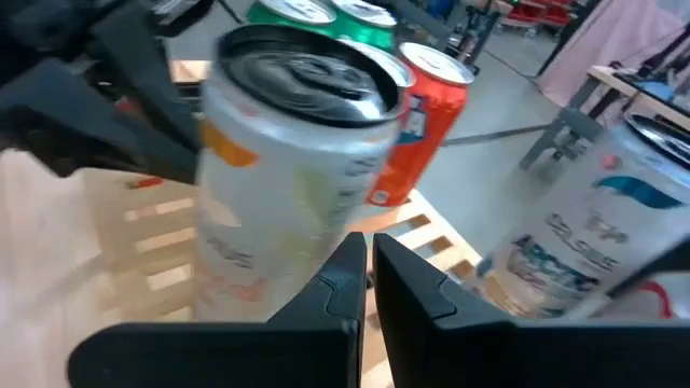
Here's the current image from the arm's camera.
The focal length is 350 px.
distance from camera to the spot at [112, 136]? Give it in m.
0.13 m

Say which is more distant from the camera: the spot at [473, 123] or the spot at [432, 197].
The spot at [473, 123]

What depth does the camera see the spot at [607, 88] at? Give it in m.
2.40 m

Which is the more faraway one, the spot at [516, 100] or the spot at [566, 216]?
The spot at [516, 100]

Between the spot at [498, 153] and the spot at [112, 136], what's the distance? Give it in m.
2.90 m

